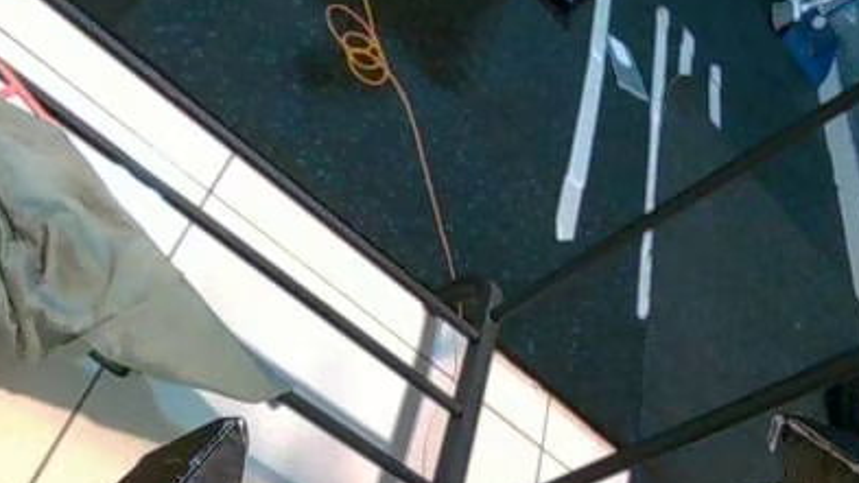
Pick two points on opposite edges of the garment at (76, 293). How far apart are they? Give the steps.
Physical size ≈ 13.5 cm
Endpoints: (15, 347), (143, 235)
Size in the image = sqrt((143 - 15)^2 + (347 - 235)^2) = 170 px
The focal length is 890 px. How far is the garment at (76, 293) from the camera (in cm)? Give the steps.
Distance = focal length * physical size / size in the image = 890 * 13.5 / 170 = 70.7 cm
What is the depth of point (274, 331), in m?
1.010
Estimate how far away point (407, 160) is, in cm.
128.8
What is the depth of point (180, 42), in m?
1.071
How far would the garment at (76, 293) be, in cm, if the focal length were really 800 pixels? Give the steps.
Distance = focal length * physical size / size in the image = 800 * 13.5 / 170 = 63.5 cm
